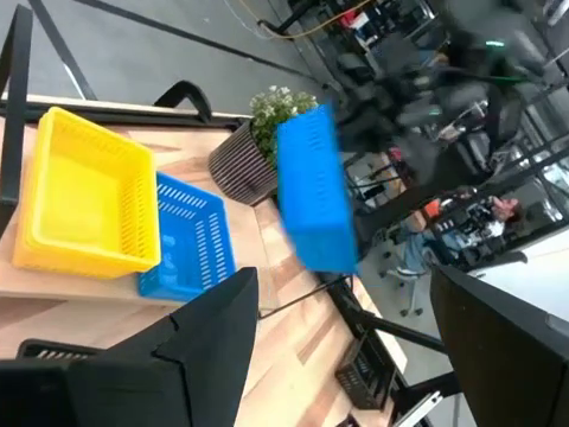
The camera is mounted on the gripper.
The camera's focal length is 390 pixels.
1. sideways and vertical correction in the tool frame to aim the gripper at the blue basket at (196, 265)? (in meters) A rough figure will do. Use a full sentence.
The alignment correction needed for the blue basket at (196, 265) in gripper coordinates is 0.16 m to the left and 0.18 m down.
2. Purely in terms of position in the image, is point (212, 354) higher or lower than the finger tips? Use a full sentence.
In the image, point (212, 354) appears lower than the finger tips.
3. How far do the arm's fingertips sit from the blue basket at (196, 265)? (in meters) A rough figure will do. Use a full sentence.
Measured from the fingertips, the blue basket at (196, 265) is 0.44 m away.
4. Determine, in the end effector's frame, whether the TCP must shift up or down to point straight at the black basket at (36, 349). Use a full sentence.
In the gripper's frame, pointing straight at the black basket at (36, 349) requires the gripper to move down.
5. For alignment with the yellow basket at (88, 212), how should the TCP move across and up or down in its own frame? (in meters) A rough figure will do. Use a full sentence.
The sideways and vertical offset from the gripper's axis to the yellow basket at (88, 212) is 0.24 m to the left and 0.08 m down.
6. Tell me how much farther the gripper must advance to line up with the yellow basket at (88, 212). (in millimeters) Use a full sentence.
The forward distance from the fingertips along the approach axis to the yellow basket at (88, 212) is 282 mm.
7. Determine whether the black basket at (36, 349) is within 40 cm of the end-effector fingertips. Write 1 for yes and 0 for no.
1
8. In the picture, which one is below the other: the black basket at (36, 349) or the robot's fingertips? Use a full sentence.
The black basket at (36, 349) appears below the robot's fingertips in the picture.
